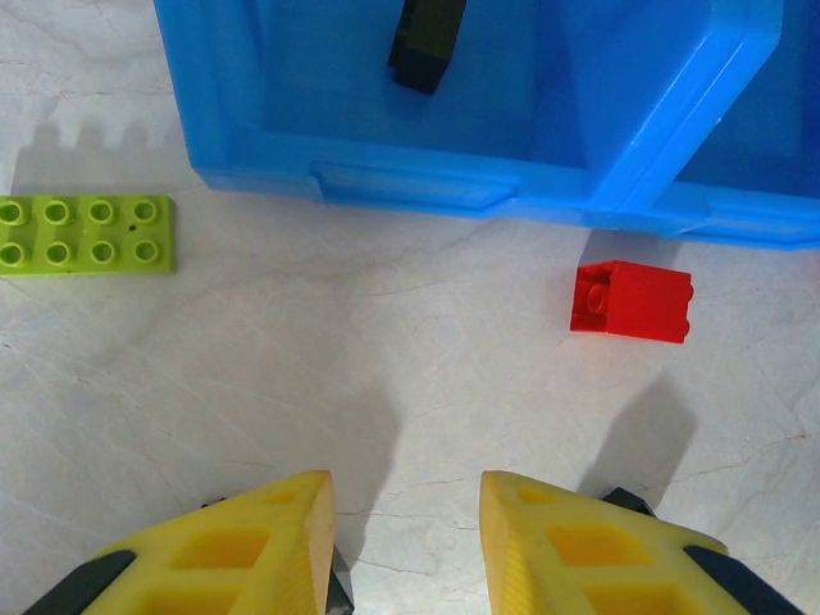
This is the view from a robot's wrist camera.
1. On a round trip from its current spot to the small red cube-like brick at (632, 303) and back, does the gripper's outbound leg head left in the camera view?
no
2. Dragging a cursor across the photo from the right edge to the left edge, which would it pass first, the black plastic brick at (426, 39) or the small red cube-like brick at (632, 303)?
the small red cube-like brick
3. Would a line sliding down from the top of the photo reach the small red cube-like brick at (632, 303) before the black plastic brick at (426, 39)?
no
4. In pixel coordinates where y counts downward from the top row, which of the black plastic brick at (426, 39) or the small red cube-like brick at (632, 303) has the smaller y value?
the black plastic brick
